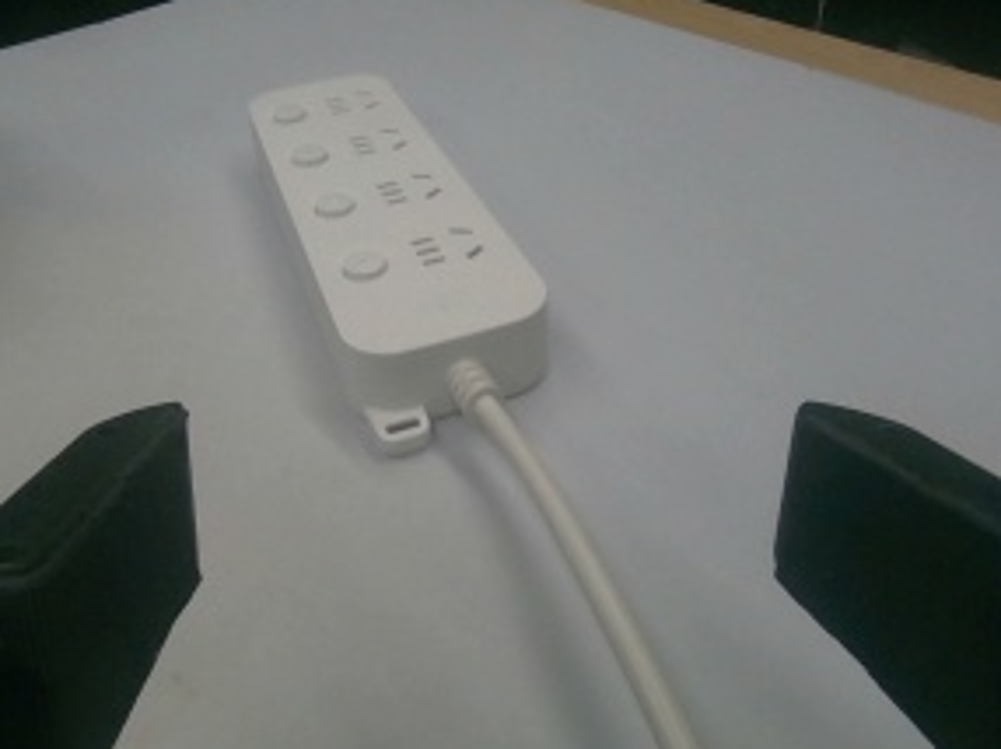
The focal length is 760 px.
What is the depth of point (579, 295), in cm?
28.5
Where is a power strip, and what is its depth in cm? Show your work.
Location: (397, 232)
Endpoints: (313, 282), (493, 214)
Apparent span = √((493 − 313)² + (282 − 214)²) = 192 px
Actual span ≈ 6.8 cm
Depth = focal length × actual span ÷ apparent span = 760 × 6.8 ÷ 192 = 26.9 cm
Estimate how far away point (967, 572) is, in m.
0.070
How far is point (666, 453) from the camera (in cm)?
22.8
